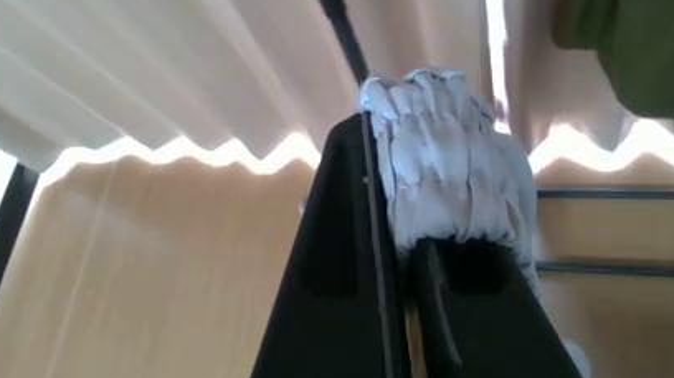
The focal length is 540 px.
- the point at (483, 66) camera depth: 94.0 cm
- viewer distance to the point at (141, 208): 156.6 cm
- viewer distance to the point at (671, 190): 109.9 cm
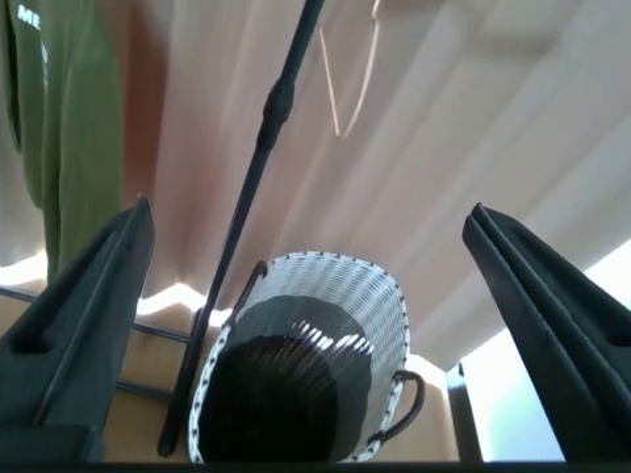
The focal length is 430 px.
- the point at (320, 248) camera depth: 104.0 cm
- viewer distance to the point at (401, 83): 74.9 cm
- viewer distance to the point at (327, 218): 97.6 cm
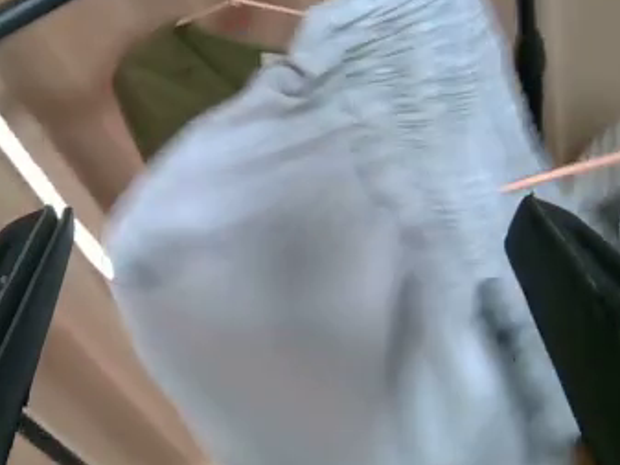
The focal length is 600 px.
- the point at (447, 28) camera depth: 24.8 cm
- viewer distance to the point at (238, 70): 56.3 cm
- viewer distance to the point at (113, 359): 95.8 cm
